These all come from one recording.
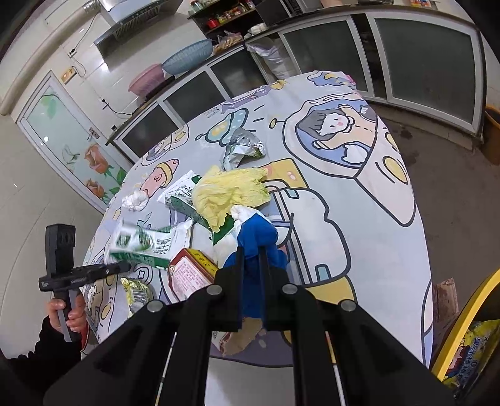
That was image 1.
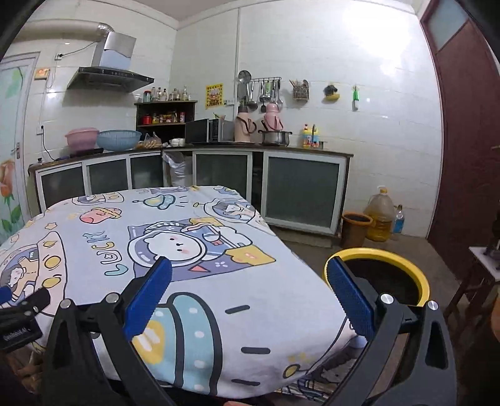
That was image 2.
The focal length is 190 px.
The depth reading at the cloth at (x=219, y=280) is 26.7 cm.
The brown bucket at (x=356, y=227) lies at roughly 129.1 cm from the camera.
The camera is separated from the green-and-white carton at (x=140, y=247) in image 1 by 25.7 cm.
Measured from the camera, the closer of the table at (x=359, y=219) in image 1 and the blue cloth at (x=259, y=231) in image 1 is the blue cloth.
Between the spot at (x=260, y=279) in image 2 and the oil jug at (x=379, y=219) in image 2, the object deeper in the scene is the oil jug at (x=379, y=219) in image 2.
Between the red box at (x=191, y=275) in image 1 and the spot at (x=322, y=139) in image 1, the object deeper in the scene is the spot at (x=322, y=139) in image 1.
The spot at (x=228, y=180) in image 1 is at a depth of 22.8 cm.
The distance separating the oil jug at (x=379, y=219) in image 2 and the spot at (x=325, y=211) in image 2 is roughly 64.5 cm.
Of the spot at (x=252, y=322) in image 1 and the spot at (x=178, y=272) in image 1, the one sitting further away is the spot at (x=178, y=272) in image 1.
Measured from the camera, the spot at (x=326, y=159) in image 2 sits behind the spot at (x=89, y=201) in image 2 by 67.2 cm.
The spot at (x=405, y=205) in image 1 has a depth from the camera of 15.7 cm.
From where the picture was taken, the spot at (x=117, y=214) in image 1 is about 48.9 cm away.
